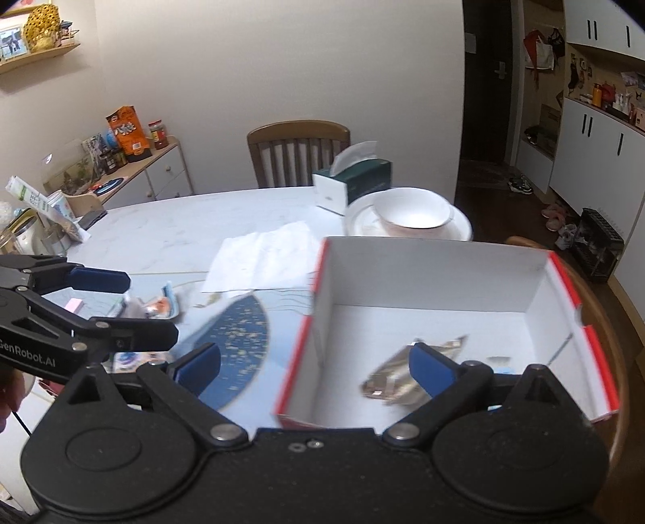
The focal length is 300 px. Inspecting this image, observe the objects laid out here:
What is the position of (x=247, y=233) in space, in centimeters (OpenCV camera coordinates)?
(-13.1, -8.1, 56.3)

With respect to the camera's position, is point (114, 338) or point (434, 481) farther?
point (114, 338)

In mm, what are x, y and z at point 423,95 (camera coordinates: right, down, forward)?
(447, -747, 1031)

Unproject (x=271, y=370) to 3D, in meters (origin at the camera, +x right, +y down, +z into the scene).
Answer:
(-0.051, 0.110, 0.337)

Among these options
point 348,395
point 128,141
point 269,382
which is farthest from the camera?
point 128,141

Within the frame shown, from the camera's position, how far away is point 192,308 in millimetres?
424

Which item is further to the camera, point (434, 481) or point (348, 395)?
point (348, 395)

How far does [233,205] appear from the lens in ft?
2.176

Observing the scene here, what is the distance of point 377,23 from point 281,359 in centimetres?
122.3

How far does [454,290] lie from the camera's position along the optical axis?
348 millimetres

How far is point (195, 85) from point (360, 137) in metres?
0.776

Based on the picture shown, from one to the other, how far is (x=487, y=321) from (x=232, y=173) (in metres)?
1.308

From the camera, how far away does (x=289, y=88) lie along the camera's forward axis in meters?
1.072

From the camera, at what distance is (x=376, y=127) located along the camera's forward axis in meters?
1.156

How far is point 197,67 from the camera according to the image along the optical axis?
3.284ft

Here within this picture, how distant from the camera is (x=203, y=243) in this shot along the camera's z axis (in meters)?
0.556

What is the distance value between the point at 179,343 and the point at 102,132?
4.384 ft

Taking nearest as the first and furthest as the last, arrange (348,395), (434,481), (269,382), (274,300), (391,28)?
1. (434,481)
2. (348,395)
3. (269,382)
4. (274,300)
5. (391,28)

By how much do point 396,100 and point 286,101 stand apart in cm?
45.8

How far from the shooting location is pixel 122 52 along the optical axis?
2.954ft

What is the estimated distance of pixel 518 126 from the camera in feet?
7.075

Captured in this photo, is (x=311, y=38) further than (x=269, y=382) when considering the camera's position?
Yes
